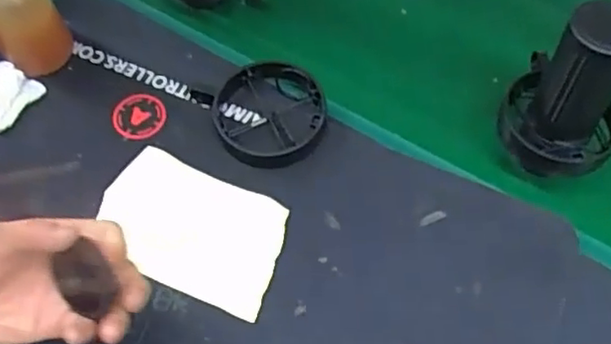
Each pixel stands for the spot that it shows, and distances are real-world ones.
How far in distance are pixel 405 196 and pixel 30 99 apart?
37.0cm

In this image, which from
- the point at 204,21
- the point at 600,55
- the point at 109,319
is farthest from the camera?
the point at 204,21

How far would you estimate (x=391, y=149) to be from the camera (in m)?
0.591

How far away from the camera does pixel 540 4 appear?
0.826 metres

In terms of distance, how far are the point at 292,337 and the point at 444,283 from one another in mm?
134

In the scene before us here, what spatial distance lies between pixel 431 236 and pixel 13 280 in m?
0.329

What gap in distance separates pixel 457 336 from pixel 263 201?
19.6 centimetres

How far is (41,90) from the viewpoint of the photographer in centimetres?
61.7

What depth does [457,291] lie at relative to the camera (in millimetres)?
522

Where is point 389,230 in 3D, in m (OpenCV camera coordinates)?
(0.073, 0.051, 0.551)

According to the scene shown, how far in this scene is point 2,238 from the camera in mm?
385

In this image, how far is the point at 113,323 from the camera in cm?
39.4

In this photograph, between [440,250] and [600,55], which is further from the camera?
[440,250]

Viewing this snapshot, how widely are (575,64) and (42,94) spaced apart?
18.82 inches

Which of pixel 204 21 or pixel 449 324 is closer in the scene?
pixel 449 324

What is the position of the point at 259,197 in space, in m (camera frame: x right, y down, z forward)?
(-0.041, 0.023, 0.560)

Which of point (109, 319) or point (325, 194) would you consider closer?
point (109, 319)

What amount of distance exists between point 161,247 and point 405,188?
21.8 centimetres

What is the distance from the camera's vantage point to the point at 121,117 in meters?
0.604

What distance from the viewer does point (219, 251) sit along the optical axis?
536 mm

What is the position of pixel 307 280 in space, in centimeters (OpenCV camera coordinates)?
(0.1, 8.9, 52.5)

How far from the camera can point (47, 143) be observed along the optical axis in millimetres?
589

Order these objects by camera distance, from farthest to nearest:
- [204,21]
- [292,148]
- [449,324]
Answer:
[204,21], [292,148], [449,324]
